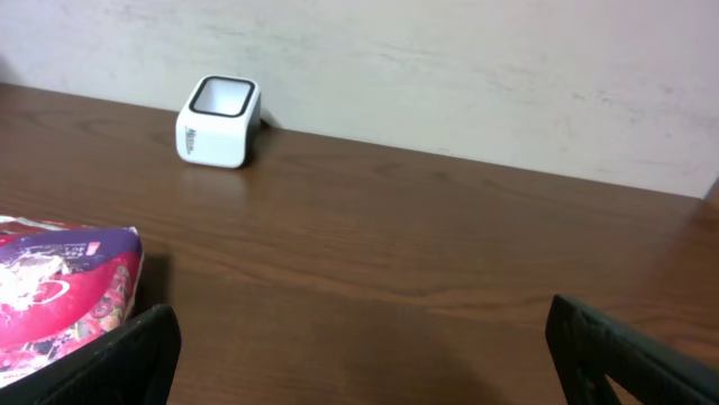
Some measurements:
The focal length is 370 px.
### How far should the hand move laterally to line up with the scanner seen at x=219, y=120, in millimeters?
left 173

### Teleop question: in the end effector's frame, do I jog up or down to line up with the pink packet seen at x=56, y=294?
down

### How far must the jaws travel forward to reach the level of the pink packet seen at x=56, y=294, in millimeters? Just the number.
94

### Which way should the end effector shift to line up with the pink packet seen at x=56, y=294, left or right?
left

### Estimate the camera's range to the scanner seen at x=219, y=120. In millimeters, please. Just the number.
453

